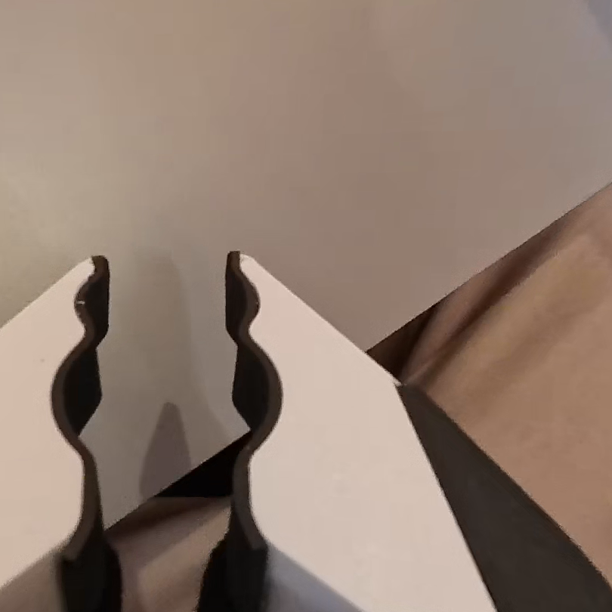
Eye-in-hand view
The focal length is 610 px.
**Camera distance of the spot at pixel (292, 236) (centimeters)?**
23.2 cm.

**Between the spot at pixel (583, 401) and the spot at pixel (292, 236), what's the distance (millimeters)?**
181 mm.

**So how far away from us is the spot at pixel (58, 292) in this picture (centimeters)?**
11.2 cm.

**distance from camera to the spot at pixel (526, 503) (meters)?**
0.083 m.

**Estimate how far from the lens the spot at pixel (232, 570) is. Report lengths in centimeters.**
7.8 cm.

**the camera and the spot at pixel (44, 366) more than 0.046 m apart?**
Yes.

